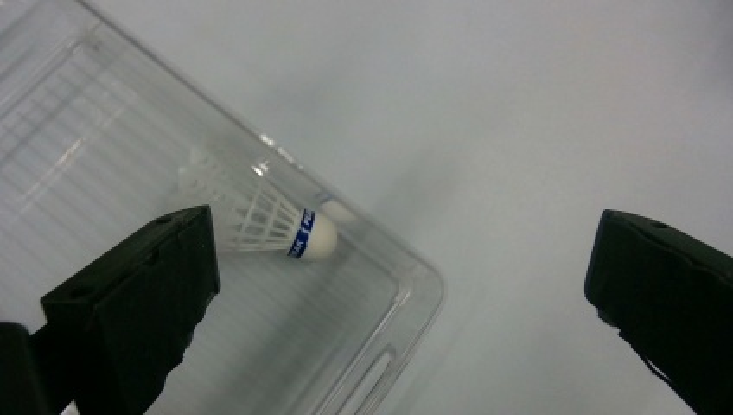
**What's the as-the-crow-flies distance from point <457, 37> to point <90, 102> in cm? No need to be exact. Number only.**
23

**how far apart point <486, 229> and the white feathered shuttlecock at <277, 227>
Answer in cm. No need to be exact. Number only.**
12

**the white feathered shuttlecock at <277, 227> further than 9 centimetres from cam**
yep

